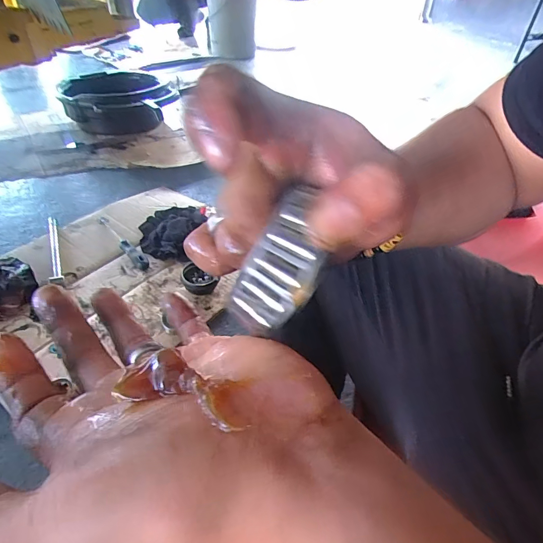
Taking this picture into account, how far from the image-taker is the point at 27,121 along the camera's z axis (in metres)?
1.401

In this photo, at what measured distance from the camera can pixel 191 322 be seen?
0.211 metres

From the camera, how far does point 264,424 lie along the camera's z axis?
111mm

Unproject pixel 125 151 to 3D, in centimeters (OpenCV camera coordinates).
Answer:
(-46.9, -38.5, 121.2)

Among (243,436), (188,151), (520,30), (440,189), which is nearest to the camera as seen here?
(243,436)

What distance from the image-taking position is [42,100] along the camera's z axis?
172.3 centimetres

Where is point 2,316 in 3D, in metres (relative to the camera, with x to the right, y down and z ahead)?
(-0.464, 0.077, 0.650)

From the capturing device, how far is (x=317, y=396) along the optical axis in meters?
0.125

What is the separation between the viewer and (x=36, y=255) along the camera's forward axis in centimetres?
77.3

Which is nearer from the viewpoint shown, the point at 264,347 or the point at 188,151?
the point at 264,347

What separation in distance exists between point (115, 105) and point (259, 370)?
128.0 centimetres

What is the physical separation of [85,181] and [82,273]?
0.431 meters

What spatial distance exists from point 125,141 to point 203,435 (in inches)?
53.09

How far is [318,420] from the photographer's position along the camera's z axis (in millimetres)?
119

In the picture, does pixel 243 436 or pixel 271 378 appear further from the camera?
pixel 271 378

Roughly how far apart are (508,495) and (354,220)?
27.5 cm

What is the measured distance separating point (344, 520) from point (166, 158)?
120.6 cm

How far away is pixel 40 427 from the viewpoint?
0.486ft

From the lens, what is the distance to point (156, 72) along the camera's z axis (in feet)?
6.371

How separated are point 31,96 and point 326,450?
2.090 metres

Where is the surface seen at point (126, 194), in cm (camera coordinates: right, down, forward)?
(-39.1, -20.7, 101.4)

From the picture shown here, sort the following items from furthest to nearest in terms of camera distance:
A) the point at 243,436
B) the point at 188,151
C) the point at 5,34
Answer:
1. the point at 188,151
2. the point at 5,34
3. the point at 243,436

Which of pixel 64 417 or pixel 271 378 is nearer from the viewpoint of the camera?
pixel 271 378
